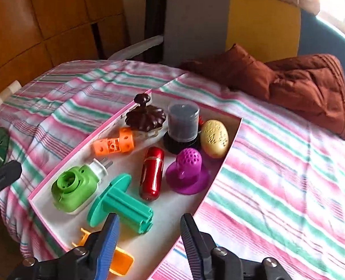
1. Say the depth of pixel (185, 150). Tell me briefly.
Around 209 mm.
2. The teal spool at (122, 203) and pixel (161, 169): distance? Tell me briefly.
approx 71 mm
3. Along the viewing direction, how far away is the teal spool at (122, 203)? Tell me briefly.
167 mm or so.
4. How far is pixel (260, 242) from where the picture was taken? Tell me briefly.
168 mm or so.
